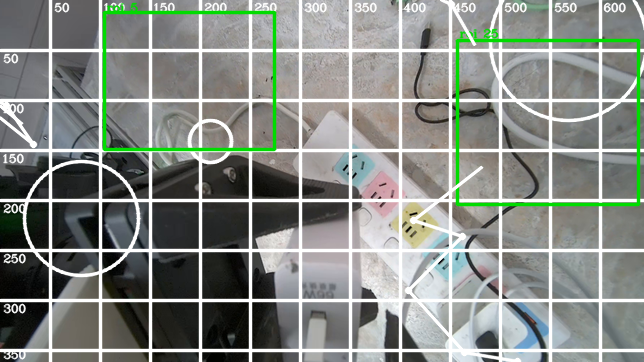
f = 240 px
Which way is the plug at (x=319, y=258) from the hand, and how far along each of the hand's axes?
Left by 0.4 centimetres, up by 3.4 centimetres, back by 0.0 centimetres.

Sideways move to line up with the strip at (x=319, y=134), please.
Left by 1.3 centimetres.

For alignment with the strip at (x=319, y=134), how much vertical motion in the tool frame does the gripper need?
Up by 1.7 centimetres.

